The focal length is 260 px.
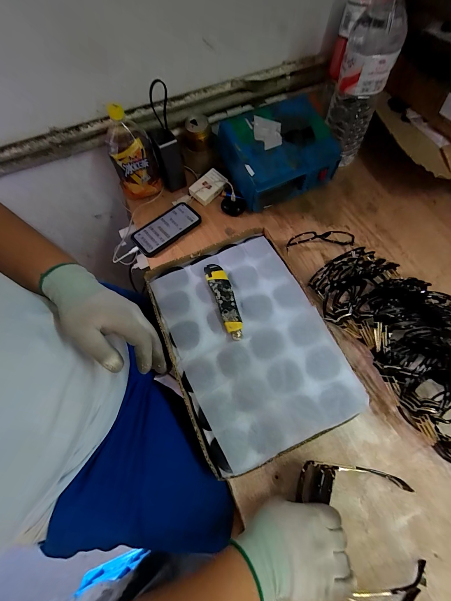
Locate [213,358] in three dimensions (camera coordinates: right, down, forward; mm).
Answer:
(-22, 103, 457)

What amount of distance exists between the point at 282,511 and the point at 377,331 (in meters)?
0.322

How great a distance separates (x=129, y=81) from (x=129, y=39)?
87 millimetres

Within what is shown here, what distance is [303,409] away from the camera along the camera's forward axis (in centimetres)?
39.7

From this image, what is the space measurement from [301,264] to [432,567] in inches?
20.58

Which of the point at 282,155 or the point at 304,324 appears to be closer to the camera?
the point at 304,324

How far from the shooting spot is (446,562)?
14.29 inches

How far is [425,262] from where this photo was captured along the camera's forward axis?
572mm

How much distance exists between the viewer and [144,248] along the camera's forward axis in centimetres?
60.2

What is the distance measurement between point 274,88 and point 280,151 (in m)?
0.247

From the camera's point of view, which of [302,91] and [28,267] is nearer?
[28,267]

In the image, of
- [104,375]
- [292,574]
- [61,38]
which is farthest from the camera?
[61,38]

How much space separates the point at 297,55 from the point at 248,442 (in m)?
0.870

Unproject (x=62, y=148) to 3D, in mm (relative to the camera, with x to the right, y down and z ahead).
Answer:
(-372, -348, 585)

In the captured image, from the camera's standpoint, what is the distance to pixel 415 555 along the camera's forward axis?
0.367 metres

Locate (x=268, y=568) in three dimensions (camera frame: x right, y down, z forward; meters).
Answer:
(0.048, 0.305, 0.292)

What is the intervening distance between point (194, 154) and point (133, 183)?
0.635 feet

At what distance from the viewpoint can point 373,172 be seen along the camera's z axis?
66.4 cm

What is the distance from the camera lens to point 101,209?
2.559 ft

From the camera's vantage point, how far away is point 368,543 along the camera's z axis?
374 mm

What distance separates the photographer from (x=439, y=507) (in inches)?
15.26

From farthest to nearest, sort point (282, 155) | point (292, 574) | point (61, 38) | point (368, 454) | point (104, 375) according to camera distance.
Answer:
point (61, 38)
point (282, 155)
point (368, 454)
point (104, 375)
point (292, 574)
